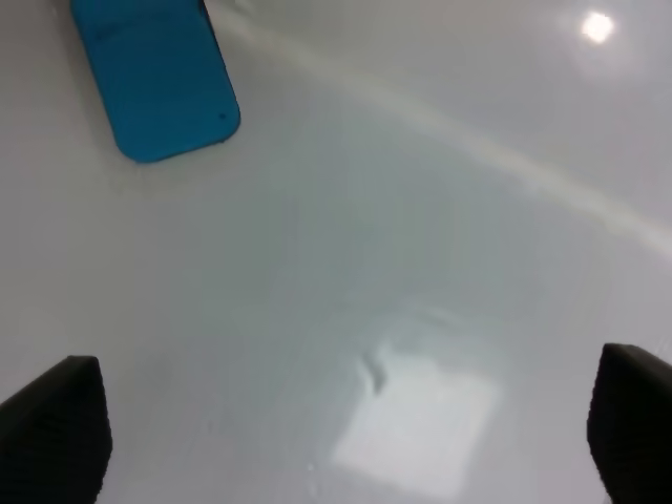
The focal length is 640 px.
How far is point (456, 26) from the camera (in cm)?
31.1
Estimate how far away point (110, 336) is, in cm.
30.1
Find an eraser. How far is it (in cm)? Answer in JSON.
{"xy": [159, 77], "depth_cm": 27.4}
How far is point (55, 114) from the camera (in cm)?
29.1
